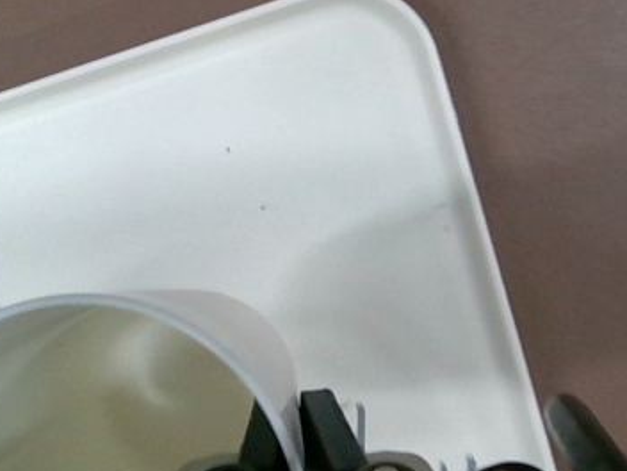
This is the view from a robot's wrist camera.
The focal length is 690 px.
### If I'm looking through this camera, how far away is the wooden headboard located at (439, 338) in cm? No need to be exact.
Not in view

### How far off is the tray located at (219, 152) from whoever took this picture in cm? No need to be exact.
26

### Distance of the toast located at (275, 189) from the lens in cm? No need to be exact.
No toast in this image

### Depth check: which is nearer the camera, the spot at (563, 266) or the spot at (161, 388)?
spot at (161, 388)

